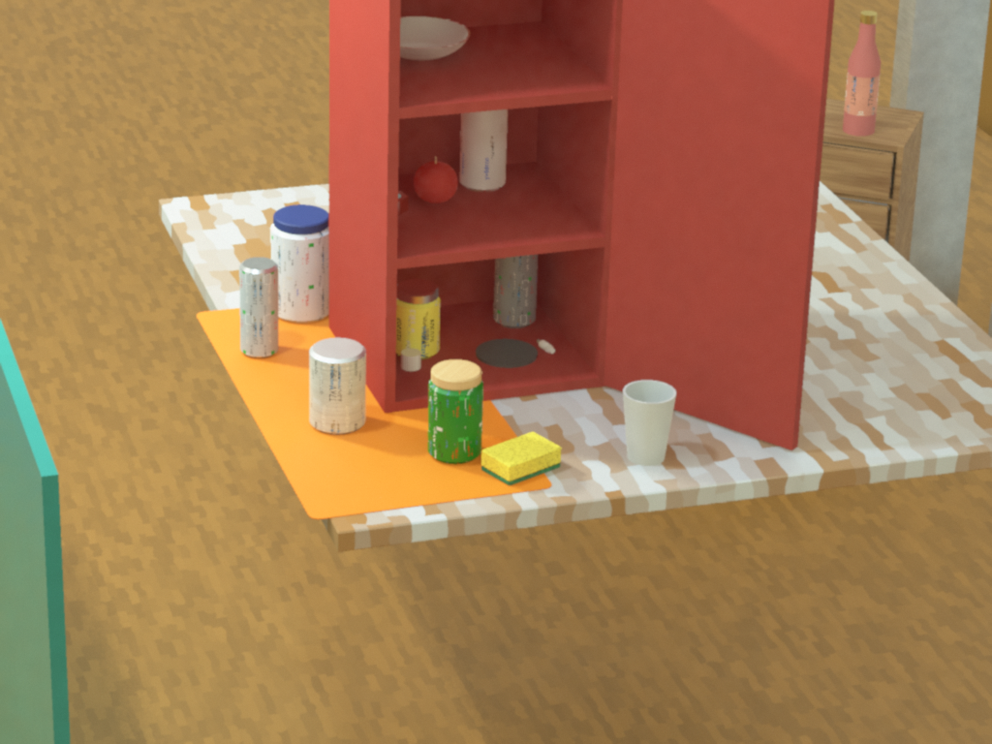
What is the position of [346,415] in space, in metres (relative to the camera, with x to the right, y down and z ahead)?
(-0.196, 0.056, 3.711)

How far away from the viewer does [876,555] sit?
4962mm

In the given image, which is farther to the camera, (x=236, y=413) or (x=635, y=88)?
(x=236, y=413)

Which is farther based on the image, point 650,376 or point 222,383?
point 222,383

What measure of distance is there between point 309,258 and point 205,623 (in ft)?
3.07

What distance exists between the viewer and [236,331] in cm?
400.5

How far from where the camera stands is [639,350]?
3815 millimetres

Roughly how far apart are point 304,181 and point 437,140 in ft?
8.31

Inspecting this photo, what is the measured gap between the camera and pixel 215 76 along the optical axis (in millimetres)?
7077

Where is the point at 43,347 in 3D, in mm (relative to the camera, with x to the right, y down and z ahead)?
(-900, -49, 5632)

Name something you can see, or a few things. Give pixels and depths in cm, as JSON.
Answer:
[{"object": "can", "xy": [337, 386], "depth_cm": 369.0}, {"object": "jar", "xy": [418, 317], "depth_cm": 386.9}]

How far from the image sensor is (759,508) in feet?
16.76

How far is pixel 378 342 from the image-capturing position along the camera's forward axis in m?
3.78

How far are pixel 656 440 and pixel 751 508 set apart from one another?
4.866 feet

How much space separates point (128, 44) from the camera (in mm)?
7275

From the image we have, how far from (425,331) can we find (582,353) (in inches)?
8.72

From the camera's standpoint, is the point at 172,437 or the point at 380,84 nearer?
the point at 380,84

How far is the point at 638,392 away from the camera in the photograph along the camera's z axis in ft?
12.09
